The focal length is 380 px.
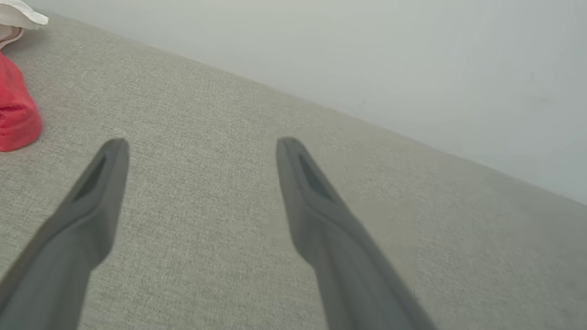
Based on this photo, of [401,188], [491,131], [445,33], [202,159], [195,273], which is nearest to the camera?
[195,273]

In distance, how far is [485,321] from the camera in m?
0.30

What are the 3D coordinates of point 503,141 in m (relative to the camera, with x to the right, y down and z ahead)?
(0.373, -0.045, 0.755)

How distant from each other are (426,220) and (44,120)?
329mm

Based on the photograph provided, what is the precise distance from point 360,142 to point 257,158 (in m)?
0.14

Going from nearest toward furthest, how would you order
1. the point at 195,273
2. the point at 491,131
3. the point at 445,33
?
the point at 195,273
the point at 445,33
the point at 491,131

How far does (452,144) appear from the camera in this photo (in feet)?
2.47

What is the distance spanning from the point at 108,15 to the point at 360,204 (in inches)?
20.21

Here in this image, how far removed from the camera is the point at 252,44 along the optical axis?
0.61 m

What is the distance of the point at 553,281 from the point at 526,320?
0.08 m

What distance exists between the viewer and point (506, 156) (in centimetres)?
77.8

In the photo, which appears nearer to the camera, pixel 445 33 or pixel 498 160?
pixel 445 33

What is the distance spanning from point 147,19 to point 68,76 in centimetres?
32.3

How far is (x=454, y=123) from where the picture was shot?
72.7cm

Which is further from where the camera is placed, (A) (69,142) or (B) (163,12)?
(B) (163,12)

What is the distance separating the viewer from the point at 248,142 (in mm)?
335

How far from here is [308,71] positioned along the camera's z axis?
649 millimetres

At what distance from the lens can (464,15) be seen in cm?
60.5

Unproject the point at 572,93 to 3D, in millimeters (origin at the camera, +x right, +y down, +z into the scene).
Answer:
(458, -121, 697)

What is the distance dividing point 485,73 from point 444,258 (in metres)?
0.45

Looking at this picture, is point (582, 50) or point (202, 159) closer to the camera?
point (202, 159)

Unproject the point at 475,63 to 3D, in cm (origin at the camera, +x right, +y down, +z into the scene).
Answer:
(28.9, -16.7, 65.5)

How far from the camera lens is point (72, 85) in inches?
11.54
